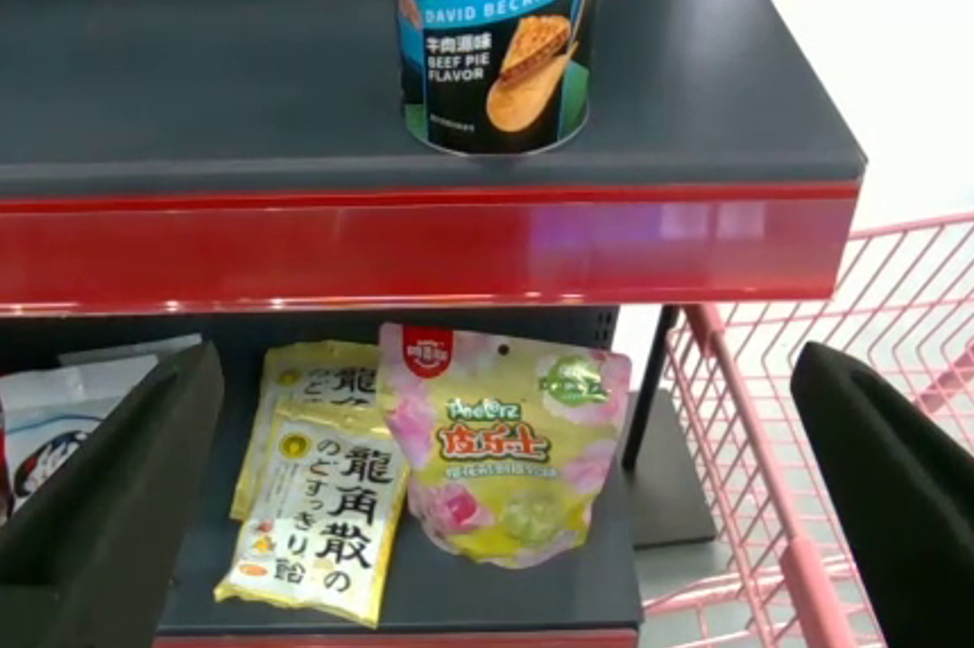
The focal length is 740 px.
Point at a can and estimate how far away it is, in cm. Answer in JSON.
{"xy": [497, 41], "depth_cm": 22.4}
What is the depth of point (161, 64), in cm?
30.2
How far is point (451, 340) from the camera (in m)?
0.519
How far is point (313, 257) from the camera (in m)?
0.277
